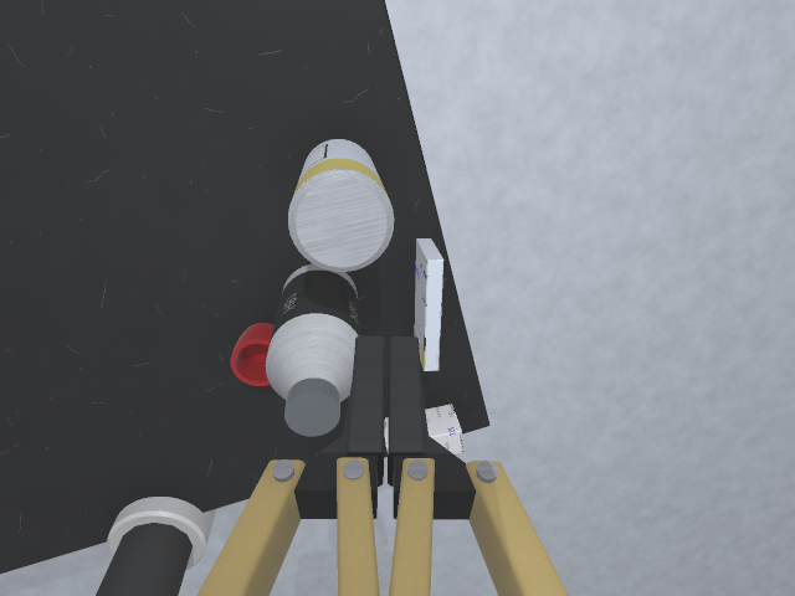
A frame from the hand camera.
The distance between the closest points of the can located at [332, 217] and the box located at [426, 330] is 5.1 cm.
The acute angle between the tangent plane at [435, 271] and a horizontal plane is 1°.
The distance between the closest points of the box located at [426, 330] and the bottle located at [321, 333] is 4.9 cm.
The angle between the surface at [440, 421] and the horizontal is 90°.
